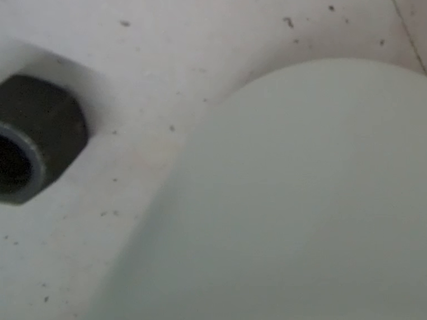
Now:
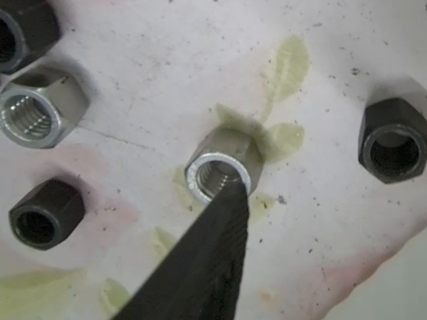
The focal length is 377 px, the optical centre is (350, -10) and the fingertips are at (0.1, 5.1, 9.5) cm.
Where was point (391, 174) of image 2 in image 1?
[11, 192]
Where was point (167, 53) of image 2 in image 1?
out of view
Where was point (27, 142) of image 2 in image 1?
out of view
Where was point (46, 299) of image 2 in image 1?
out of view
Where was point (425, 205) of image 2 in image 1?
[145, 207]
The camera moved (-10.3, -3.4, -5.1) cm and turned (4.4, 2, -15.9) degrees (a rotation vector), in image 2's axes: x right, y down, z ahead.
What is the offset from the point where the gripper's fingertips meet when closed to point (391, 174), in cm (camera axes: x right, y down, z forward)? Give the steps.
In image 1: (11, 192)
Lens distortion: small
With the camera's turn undone = (11, 192) rotated by (-4.4, -2, 15.9) degrees = (-77, 127)
Parallax in x = -77 - 391 = -468 px
Pixels from centre = -77 - 350 = -427 px
Depth = (focal length * move right - pixels from centre * move ahead) / parallax = (377 * (-10.3) - (-427) * (-5.1)) / (-468) = (-3883.1 - 2177.7) / (-468) = -6060.8 / (-468) = 13.0 cm
Right of the camera ≈ 1.4 cm
Down from the camera ≈ 5.9 cm
From the fingertips = (right, down, depth) - fingertips = (1.4, 5.9, 13.0) - (0.1, 5.1, 9.5) = (1.3, 0.8, 3.5) cm
Would the fingertips close on that exact spot? no
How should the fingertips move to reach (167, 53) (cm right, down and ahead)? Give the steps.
In image 1: out of view, so can't triangulate
Depth by eye ≈ 13.6 cm
Right of the camera ≈ -6.6 cm
Down from the camera ≈ 2.1 cm
From the fingertips = (right, down, depth) - fingertips = (-6.6, 2.1, 13.6) - (0.1, 5.1, 9.5) = (-6.7, -3.0, 4.1) cm
Would the fingertips close on that exact spot? no
